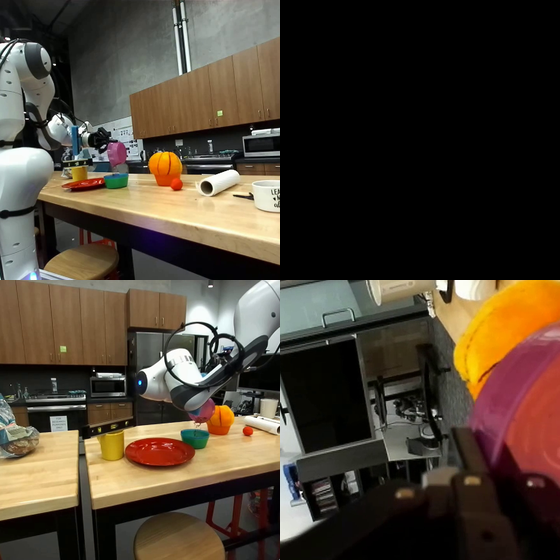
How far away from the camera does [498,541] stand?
0.096 meters

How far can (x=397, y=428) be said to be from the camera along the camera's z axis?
536.0 centimetres

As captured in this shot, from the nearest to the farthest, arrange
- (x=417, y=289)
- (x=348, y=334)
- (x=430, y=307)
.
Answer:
1. (x=417, y=289)
2. (x=430, y=307)
3. (x=348, y=334)

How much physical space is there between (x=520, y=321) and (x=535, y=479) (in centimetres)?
22.3

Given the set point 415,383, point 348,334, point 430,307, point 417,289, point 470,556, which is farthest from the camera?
point 415,383

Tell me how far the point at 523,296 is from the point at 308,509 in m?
5.792

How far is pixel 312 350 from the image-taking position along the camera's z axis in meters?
4.122

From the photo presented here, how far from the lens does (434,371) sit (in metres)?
4.741

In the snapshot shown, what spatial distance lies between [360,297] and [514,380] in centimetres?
438.7

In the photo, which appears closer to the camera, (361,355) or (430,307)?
(430,307)

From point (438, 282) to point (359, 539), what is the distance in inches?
30.36

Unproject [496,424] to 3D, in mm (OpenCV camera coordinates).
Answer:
(24, 1, 152)

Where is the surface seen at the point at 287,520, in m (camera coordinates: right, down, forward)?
(-1.673, 1.273, 5.882)

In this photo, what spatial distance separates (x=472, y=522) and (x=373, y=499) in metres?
0.027

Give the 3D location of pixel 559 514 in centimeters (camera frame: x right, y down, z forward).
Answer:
(3.2, 2.2, 11.1)

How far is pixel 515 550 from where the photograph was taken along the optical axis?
93 mm

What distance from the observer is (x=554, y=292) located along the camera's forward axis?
0.339 meters

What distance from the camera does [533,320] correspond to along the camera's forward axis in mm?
328

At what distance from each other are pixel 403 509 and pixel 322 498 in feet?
18.652

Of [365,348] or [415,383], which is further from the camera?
[415,383]

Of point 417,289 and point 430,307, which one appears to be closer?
point 417,289

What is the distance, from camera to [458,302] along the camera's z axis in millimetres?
785

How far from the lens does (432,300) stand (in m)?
0.927
